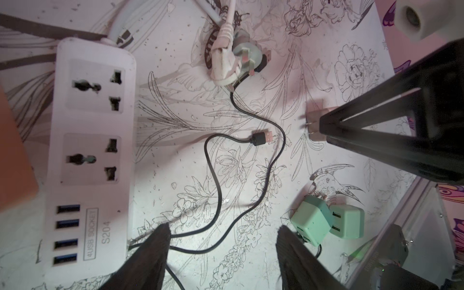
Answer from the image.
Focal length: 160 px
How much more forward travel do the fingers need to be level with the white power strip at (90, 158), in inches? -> 1.5 in from the fingertips.
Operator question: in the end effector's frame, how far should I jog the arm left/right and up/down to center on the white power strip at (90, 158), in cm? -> The gripper should go 9.5 cm left and 2.6 cm up.
